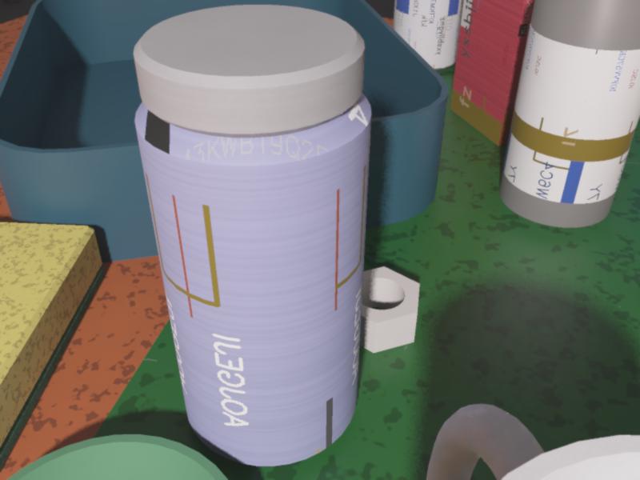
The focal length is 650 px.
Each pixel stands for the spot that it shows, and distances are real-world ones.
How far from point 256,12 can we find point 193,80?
4.7cm

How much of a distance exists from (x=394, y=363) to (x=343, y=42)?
145 mm

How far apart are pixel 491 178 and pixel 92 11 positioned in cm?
33.3

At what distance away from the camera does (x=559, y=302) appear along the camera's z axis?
29.7 cm

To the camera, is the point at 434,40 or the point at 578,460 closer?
the point at 578,460

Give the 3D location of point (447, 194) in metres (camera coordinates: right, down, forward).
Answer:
(0.072, -0.026, 0.371)

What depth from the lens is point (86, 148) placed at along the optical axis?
0.286m

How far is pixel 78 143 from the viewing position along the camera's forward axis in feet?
1.361

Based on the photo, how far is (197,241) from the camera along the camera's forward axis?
0.169m

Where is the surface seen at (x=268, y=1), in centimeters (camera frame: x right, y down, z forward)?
(-4.2, -19.5, 53.3)

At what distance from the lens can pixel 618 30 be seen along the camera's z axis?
284 mm

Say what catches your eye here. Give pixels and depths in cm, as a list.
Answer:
- nut (390,322): 26.3 cm

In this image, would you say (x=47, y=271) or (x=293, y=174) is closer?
(x=293, y=174)

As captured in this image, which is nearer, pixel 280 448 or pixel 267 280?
pixel 267 280

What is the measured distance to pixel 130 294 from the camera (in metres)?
0.301

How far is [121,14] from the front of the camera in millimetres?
513

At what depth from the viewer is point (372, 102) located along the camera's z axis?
0.467m

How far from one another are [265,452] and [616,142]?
22.5 centimetres
